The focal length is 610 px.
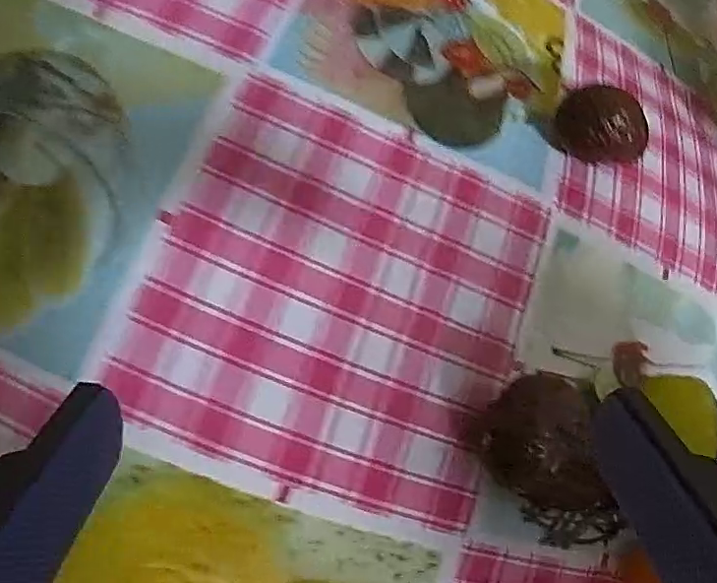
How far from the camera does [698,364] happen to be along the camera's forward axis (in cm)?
22.7

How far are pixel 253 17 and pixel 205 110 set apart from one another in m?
0.04

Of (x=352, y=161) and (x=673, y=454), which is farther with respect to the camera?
(x=352, y=161)

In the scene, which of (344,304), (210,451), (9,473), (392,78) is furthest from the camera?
(392,78)

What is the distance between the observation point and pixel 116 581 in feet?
0.48

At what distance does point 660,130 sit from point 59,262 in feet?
0.84

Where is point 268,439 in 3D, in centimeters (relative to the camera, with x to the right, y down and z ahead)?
(-2.6, 4.3, 17.0)

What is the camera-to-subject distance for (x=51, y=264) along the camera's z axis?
161mm

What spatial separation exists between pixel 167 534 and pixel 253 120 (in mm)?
132

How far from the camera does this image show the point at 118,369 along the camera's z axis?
0.529 feet

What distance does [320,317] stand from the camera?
7.25 inches

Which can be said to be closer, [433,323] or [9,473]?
[9,473]

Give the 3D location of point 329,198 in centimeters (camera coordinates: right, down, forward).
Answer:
(-0.9, -3.0, 19.4)

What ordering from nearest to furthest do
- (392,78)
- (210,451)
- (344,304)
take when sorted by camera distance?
(210,451) → (344,304) → (392,78)

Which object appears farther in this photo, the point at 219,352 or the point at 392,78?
the point at 392,78

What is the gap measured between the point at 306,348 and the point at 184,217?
0.178ft

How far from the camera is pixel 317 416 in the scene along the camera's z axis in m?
0.18

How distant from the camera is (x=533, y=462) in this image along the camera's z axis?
16.6cm

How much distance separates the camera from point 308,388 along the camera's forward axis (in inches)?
7.00

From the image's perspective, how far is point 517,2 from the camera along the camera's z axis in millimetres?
247

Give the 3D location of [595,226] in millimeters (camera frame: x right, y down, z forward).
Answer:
(93, -24, 223)

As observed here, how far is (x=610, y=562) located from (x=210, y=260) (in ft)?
0.58

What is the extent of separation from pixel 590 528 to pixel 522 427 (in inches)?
2.61
